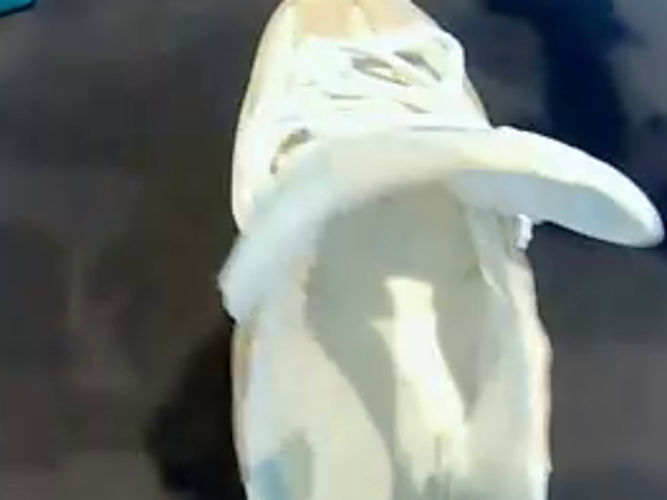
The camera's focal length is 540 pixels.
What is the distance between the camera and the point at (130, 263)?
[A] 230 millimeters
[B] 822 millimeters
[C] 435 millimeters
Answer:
A
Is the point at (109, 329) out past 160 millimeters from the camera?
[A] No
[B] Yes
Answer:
B
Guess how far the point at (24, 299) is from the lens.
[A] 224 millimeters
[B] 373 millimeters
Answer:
A
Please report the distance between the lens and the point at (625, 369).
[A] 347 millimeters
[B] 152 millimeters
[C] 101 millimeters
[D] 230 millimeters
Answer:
D
